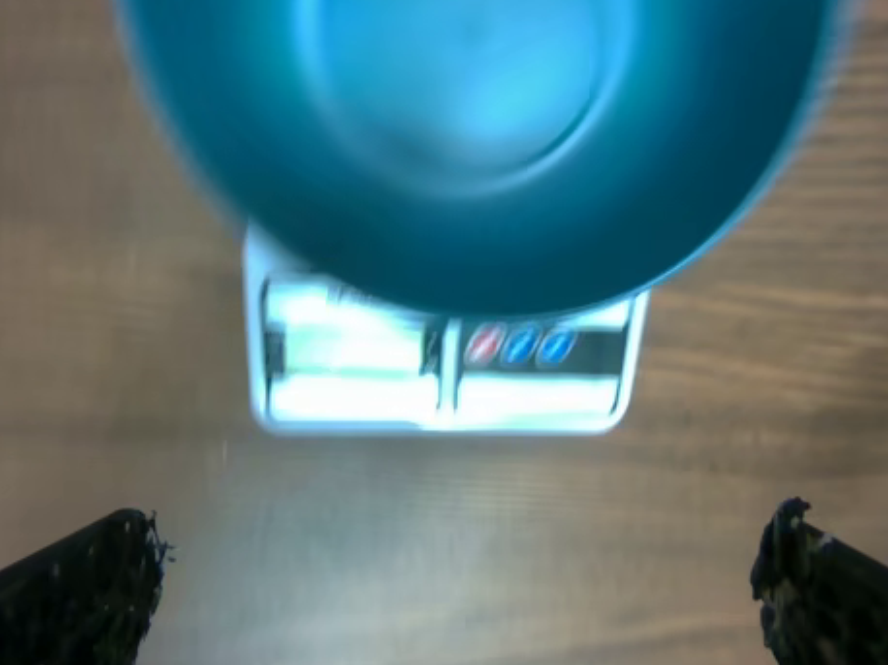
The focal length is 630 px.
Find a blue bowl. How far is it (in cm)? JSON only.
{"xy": [497, 138], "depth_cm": 21.5}
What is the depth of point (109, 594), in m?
0.084
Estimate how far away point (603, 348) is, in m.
0.251
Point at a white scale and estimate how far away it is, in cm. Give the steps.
Pixel: (369, 365)
Edge pixels: (247, 328), (631, 390)
Span in pixels = √((631 − 247)² + (390 − 328)²) = 389 px
True span ≈ 15.3 cm
Depth = focal length × true span / span in pixels = 630 × 15.3 / 389 = 24.8 cm
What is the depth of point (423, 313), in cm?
15.7
